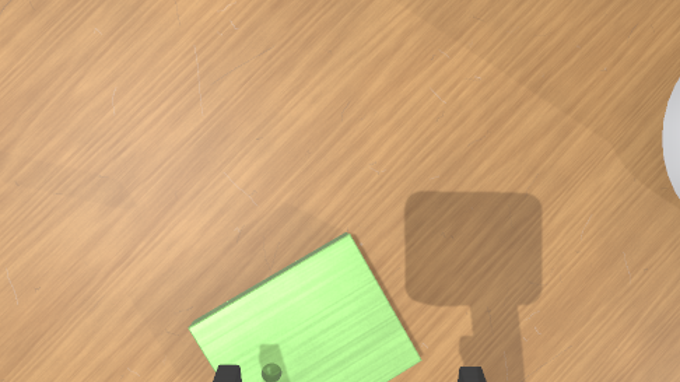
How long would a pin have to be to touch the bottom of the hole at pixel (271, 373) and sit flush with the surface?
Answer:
approx. 0.8 centimeters
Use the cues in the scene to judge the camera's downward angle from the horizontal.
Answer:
approx. 83 deg
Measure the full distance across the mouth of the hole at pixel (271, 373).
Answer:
approx. 0.7 centimeters
